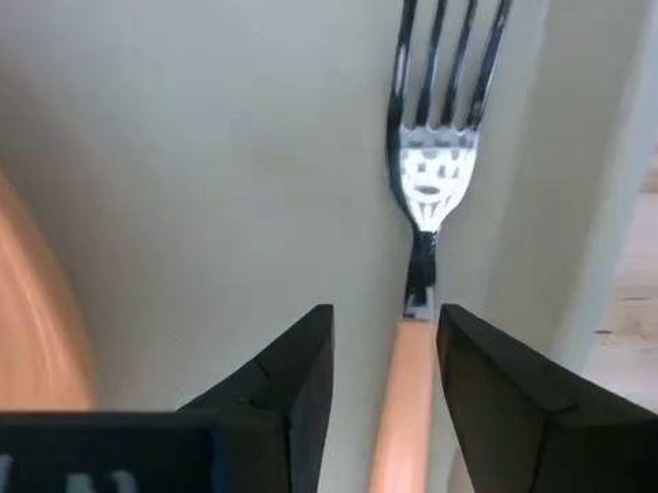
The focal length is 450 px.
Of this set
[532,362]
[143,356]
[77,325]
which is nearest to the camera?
[532,362]

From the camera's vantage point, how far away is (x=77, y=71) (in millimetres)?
112

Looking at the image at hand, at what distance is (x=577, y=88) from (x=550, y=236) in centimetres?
4.0

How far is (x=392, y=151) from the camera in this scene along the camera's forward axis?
11.7 cm

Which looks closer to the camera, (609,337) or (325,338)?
(325,338)

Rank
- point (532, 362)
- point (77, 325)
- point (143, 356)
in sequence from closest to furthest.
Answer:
1. point (532, 362)
2. point (77, 325)
3. point (143, 356)

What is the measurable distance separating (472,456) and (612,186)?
85 millimetres

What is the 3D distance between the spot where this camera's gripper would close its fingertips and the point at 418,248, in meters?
0.027

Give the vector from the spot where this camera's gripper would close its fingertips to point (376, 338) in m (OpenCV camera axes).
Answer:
(0.002, 0.009, 0.029)

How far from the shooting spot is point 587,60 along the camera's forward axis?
0.111m

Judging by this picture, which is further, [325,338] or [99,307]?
[99,307]

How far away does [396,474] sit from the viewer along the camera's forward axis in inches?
5.58

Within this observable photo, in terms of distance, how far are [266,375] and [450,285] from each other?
0.079 meters

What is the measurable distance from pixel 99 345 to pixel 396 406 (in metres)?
0.093

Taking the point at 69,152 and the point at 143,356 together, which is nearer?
the point at 69,152

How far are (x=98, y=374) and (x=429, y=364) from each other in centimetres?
10.3

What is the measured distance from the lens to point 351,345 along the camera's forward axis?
5.43 inches

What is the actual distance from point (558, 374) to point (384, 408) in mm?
81

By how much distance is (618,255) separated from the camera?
0.128 metres

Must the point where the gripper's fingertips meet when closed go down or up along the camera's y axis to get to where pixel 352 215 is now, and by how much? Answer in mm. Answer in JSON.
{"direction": "up", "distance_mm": 28}

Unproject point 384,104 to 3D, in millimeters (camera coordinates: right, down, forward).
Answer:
(14, -36, 115)

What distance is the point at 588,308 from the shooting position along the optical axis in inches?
5.24

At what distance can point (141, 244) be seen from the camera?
126mm

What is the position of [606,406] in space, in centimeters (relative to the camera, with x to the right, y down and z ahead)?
(3.8, 2.2, 5.9)

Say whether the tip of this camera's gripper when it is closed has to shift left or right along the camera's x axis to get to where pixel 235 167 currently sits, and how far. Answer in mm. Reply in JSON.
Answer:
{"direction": "left", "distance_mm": 38}

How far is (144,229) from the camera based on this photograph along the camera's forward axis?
0.125m

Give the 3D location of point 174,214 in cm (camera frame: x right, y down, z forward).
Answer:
(-4.2, -0.9, 12.3)
